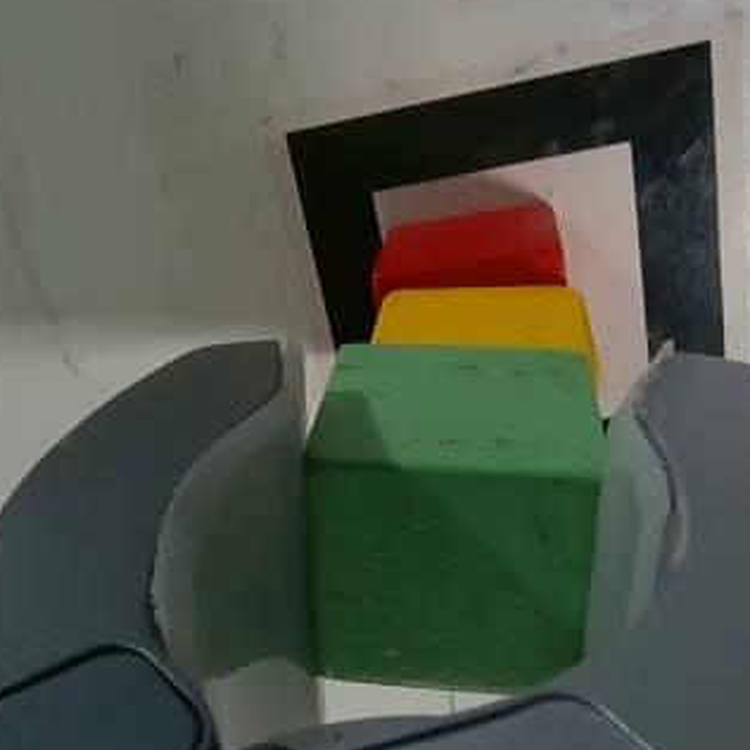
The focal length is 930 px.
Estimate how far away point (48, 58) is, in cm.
22.8
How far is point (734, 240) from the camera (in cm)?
21.8
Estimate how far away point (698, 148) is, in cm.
21.0
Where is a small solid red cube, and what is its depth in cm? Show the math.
Pixel: (499, 248)
Edges: (377, 266), (560, 242)
Apparent span = sqrt((560 - 377)**2 + (266 - 242)**2) = 185 px
Actual span ~ 3.9 cm
Distance from the camera = focal length * actual span / apparent span = 930 * 3.9 / 185 = 19.6 cm
